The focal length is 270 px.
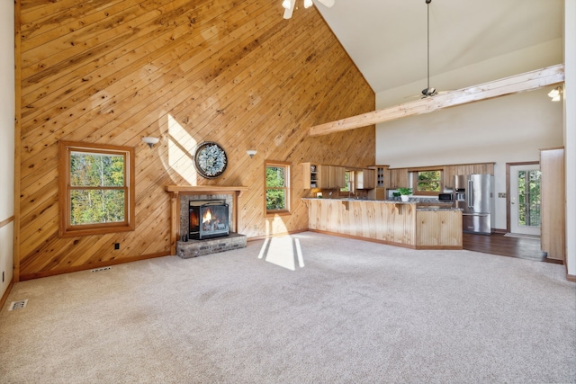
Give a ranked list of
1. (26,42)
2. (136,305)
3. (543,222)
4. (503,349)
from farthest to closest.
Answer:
(543,222)
(26,42)
(136,305)
(503,349)

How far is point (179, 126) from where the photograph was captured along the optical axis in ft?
17.2

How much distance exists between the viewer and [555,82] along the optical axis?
3969 millimetres

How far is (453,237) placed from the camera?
5543 millimetres

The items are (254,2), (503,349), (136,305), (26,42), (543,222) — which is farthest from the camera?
(254,2)

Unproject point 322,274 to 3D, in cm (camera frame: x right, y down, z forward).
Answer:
(51, 122, 395)

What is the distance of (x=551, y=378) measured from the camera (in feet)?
5.80

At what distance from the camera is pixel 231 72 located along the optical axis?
6000 millimetres

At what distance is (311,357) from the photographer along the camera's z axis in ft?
6.53

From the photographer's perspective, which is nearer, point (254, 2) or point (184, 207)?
point (184, 207)

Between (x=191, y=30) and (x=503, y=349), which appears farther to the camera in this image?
(x=191, y=30)

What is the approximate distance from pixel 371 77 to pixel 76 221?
374 inches

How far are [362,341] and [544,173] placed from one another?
482 centimetres

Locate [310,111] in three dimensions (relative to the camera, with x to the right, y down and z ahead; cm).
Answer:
(64, -234, 772)

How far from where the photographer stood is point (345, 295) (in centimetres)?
316

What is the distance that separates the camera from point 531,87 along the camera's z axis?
4.14 metres

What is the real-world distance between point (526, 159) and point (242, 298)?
323 inches

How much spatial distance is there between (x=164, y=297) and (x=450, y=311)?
3.14 meters

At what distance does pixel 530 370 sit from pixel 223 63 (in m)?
6.47

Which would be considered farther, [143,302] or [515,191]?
[515,191]

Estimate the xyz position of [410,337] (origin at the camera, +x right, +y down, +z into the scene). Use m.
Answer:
(1.03, 1.23, 2.25)

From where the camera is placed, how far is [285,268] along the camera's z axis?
4281mm

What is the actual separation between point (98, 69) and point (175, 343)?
174 inches
